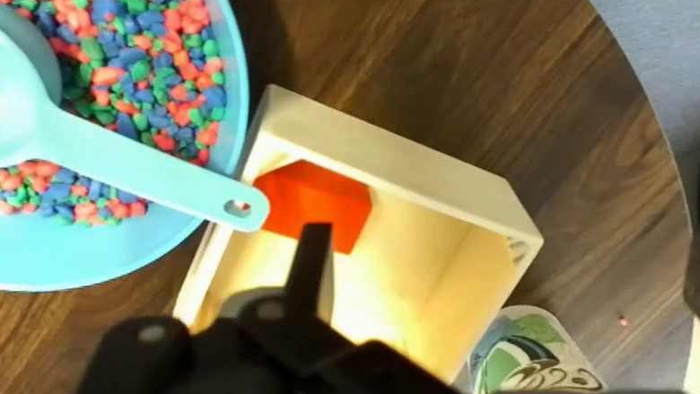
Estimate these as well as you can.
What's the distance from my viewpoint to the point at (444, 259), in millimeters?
360 millimeters from the camera.
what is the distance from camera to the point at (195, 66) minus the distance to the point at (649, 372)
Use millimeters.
I'd say -164 millimeters.
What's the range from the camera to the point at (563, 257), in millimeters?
That's 367 millimeters.
